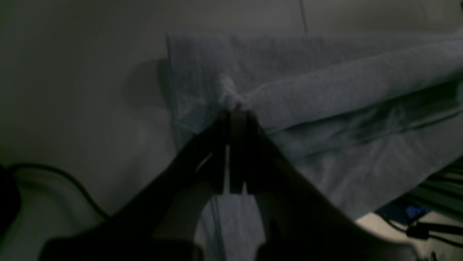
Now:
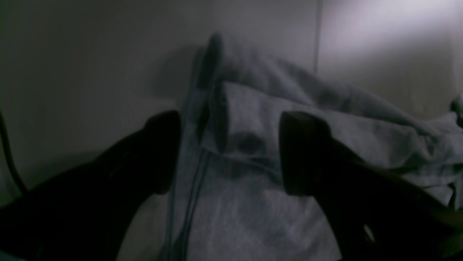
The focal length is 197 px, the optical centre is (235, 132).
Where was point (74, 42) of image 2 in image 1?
[103, 105]
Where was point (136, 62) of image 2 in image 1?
[150, 102]
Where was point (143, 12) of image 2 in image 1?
[140, 59]
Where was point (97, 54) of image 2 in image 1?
[121, 107]
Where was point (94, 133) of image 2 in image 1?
[141, 165]
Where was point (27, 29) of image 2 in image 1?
[70, 108]
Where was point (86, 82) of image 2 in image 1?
[122, 130]
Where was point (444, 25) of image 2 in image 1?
out of view
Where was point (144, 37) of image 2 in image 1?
[148, 79]
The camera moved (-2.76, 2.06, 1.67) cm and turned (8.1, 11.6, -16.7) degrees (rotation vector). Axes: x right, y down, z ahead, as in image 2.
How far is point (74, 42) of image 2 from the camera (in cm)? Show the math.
In image 1: (103, 105)
Lens distortion: small
With the camera's turn undone = (103, 105) rotated by (-8.1, -11.6, 16.7) degrees = (53, 82)
Parallax in y = 82 - 42 = 40 px
Pixels from centre = 82 - 132 = -50 px
Depth = (focal length * move down - pixels from centre * move ahead) / parallax = (197 * 2.06 - (-50) * 1.67) / 40 = (405.82 - (-83.5)) / 40 = 489.32 / 40 = 12.2 cm
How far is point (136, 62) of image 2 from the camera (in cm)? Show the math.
In image 1: (150, 102)
Lens distortion: small
With the camera's turn undone = (150, 102) rotated by (-8.1, -11.6, 16.7) degrees = (110, 97)
Parallax in y = 97 - 62 = 35 px
Pixels from centre = 97 - 132 = -35 px
Depth = (focal length * move down - pixels from centre * move ahead) / parallax = (197 * 2.06 - (-35) * 1.67) / 35 = (405.82 - (-58.45)) / 35 = 464.27 / 35 = 13.3 cm
